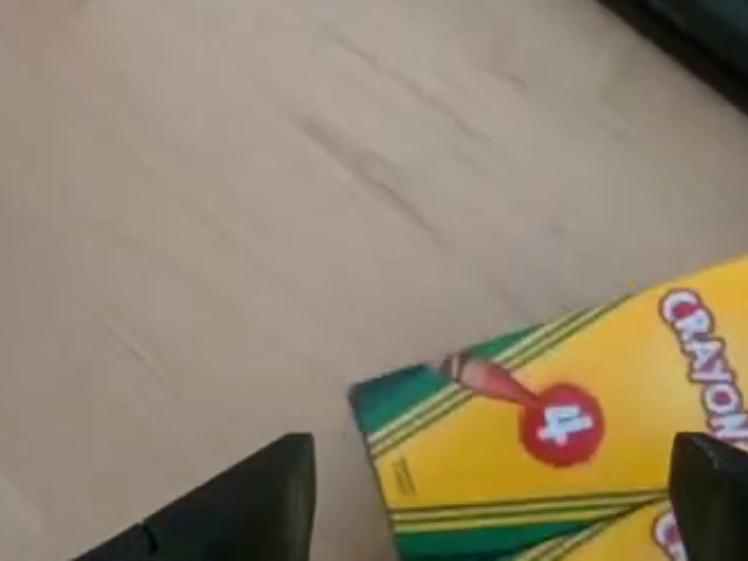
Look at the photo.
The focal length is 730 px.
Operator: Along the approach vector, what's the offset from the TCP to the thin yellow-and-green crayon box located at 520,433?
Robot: 2.0 cm
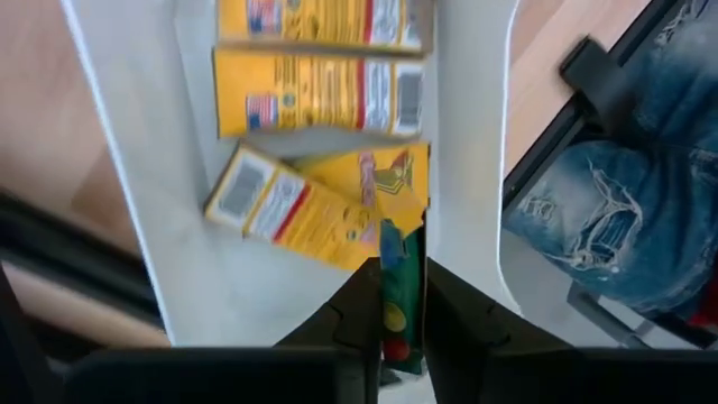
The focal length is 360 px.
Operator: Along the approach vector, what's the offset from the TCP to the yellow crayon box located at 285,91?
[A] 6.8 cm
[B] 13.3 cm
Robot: [A] 6.8 cm
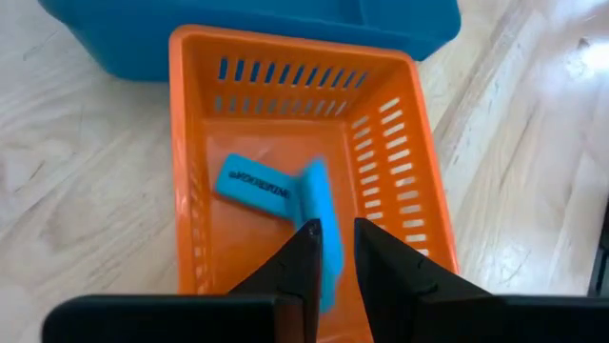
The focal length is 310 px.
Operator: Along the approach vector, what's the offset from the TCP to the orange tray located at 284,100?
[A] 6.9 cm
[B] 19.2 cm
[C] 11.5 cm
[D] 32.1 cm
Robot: [A] 6.9 cm
